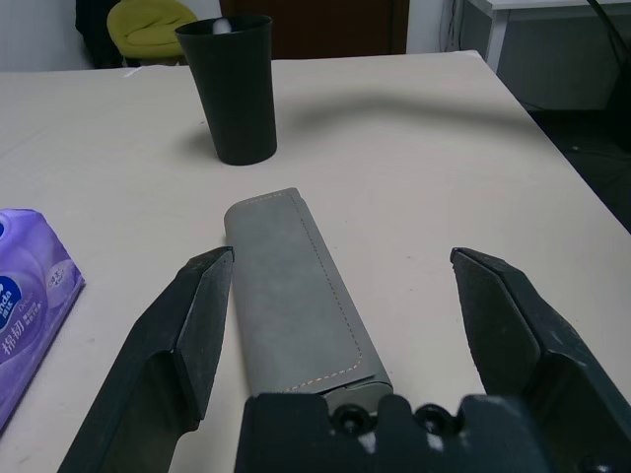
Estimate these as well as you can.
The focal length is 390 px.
[request] Camera-to-surface at (49, 235) range? Roughly is fine. Tell me briefly.
[reply] 221 mm from the camera.
[request] In this picture, how far from the camera is the surface at (10, 433)? Roughly is fine. Tell me briefly.
[reply] Around 178 mm.
[request] In this picture, how far from the camera is the surface at (606, 417)? Roughly is fine. Answer in a sentence.
[reply] That's 66 mm.
[request] Say whether the surface at (616, 240) sits closer to the lens than the surface at (233, 372) does. (yes/no)
[reply] No.
[request] What's the z-distance of the surface at (139, 101) from the camera? Roughly is fine. Tell me briefly.
[reply] About 547 mm.
[request] Estimate the camera's range to the surface at (22, 38). Roughly is fine. Tell me briefly.
[reply] 1623 mm or so.
